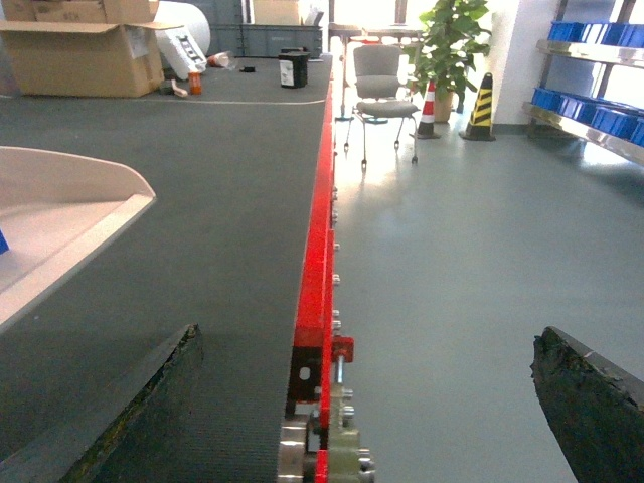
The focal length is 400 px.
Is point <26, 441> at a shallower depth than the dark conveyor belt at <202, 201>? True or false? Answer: true
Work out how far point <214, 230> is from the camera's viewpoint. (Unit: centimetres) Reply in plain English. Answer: In camera coordinates, point <214, 230> has a depth of 62.8 centimetres.
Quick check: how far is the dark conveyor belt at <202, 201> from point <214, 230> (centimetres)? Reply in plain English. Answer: The dark conveyor belt at <202, 201> and point <214, 230> are 12.5 centimetres apart.
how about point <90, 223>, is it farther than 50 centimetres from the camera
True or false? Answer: false
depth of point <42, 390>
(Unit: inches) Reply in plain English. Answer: Point <42, 390> has a depth from the camera of 14.1 inches.
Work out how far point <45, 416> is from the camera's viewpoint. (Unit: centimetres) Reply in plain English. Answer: From the viewpoint of this photo, point <45, 416> is 33.8 centimetres away.
